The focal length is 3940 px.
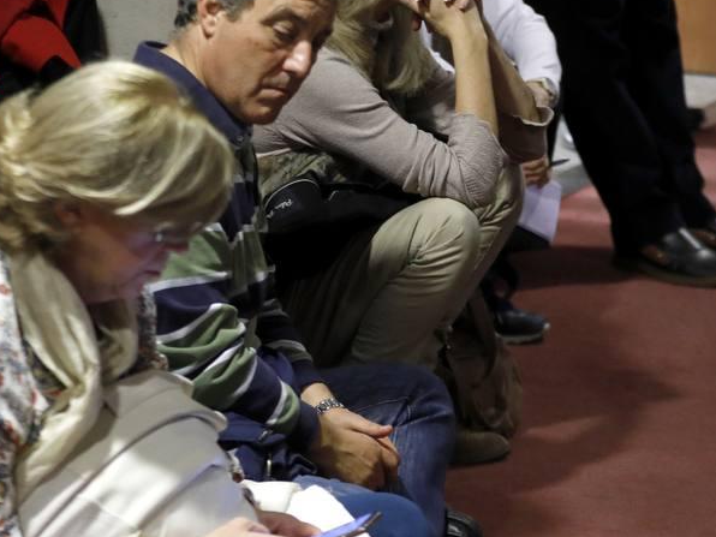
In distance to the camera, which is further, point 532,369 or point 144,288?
point 532,369

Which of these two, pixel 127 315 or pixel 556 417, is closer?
pixel 127 315

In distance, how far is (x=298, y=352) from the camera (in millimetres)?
4886

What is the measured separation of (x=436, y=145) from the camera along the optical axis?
5.73 metres

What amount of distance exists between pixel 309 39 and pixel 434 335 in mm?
1374

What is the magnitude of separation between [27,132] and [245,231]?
1.08 meters

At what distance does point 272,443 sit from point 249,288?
0.83 feet

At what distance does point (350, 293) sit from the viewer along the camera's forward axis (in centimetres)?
567

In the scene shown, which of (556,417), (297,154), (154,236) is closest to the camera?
(154,236)

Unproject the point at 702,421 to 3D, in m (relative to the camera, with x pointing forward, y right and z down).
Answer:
(6.79, 0.59, 0.26)

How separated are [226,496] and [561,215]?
5.49 meters

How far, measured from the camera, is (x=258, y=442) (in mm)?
4380

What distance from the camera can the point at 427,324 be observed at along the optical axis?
5744mm

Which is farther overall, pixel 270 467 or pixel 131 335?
pixel 270 467

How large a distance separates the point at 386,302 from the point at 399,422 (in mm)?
712

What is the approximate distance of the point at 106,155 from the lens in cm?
341

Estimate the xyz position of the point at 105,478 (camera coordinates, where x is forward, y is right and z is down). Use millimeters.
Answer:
(3593, -230, 191)

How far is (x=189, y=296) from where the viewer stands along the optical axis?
4.34 m

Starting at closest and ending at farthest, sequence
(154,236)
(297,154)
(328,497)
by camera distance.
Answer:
(154,236) < (328,497) < (297,154)

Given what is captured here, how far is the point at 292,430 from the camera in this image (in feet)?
14.7

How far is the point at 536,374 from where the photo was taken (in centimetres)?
723

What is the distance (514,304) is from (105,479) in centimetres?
447

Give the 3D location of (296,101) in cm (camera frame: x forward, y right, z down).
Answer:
(562, -9, -24)
